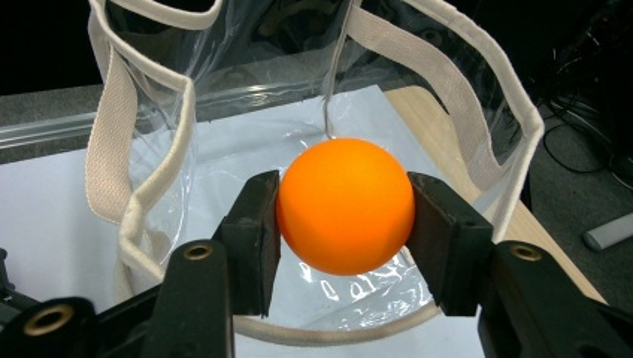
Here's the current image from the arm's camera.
**is the surface at (48, 132) more distant from the lens than the orange ball at pixel (345, 205)
Write 1 for yes and 0 for no.**
1

**what is distance of the surface at (424, 76) to the camera
Answer in mm. A rough figure will do.**
Approximately 266 mm

**Depth to the surface at (630, 254), please. Answer in mm. A rough figure will do.**
Approximately 1149 mm

**How far does the surface at (91, 75) lie from the point of view of this shot in mm? A rough figure will do.**
Approximately 1176 mm

**Where along the depth axis is the surface at (520, 20), counting from the camera in mm? A rough figure will do.**
Approximately 1236 mm

